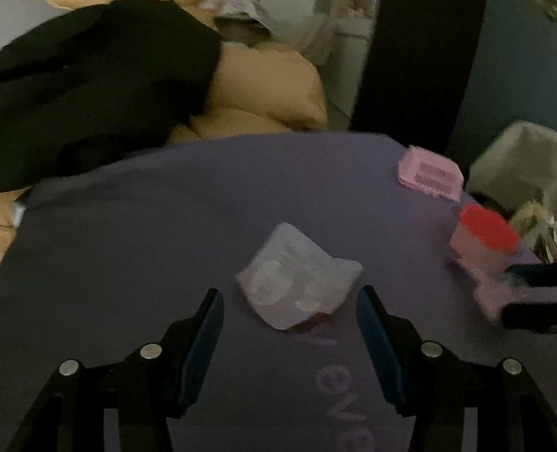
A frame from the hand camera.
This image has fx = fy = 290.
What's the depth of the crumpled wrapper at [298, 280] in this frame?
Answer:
~19.5 centimeters.
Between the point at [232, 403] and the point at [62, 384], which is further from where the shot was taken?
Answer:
The point at [232, 403].
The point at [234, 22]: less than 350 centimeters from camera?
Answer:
Yep.
